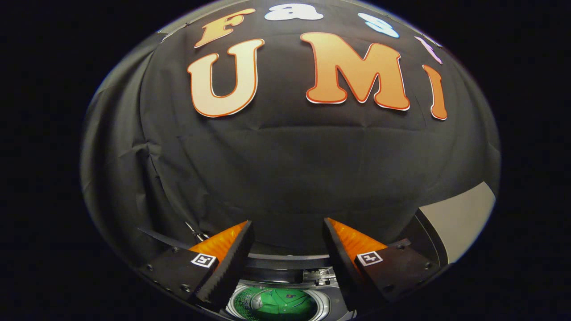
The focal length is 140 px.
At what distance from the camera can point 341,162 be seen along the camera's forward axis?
0.41 m

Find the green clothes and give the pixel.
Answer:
[278,302]

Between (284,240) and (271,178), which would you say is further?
(284,240)

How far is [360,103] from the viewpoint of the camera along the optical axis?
34.3 centimetres

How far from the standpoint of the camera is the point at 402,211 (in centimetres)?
47.2

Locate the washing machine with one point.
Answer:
[328,299]

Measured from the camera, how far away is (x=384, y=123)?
357mm

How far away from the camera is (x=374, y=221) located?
49.6cm

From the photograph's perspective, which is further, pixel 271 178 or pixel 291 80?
pixel 271 178

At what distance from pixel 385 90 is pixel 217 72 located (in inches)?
21.64

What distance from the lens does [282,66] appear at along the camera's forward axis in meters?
0.32

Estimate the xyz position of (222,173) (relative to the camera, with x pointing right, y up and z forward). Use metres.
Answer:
(-0.234, -0.042, 0.462)

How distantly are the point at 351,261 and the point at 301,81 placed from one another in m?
0.43

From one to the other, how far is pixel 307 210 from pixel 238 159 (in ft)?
1.02

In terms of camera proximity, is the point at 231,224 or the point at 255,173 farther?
the point at 231,224

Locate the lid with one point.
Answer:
[459, 220]

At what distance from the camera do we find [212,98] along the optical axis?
1.216 ft

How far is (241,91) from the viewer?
0.36 meters

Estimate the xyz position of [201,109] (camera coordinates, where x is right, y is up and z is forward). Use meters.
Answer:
(-0.297, 0.208, 0.383)

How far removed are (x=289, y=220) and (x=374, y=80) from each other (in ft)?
2.07
